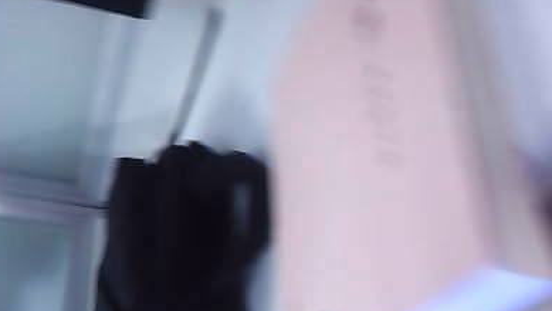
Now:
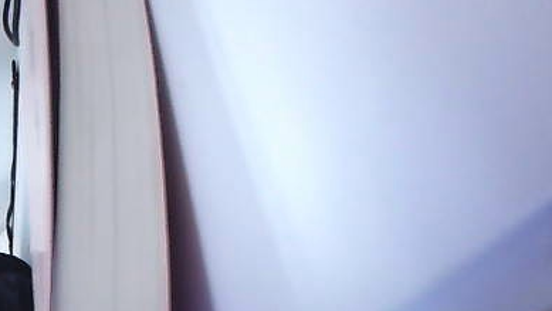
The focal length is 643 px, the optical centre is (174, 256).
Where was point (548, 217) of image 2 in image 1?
out of view
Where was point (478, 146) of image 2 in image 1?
out of view
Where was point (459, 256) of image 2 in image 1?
out of view
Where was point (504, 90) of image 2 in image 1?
out of view
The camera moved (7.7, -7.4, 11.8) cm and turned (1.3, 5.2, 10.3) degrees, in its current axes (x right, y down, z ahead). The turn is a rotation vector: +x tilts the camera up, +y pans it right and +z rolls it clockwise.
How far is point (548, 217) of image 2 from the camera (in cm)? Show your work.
In image 1: out of view, so can't triangulate
Depth by eye ≈ 6.2 cm
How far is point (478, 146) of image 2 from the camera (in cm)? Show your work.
In image 1: out of view, so can't triangulate
Depth by eye ≈ 6.7 cm
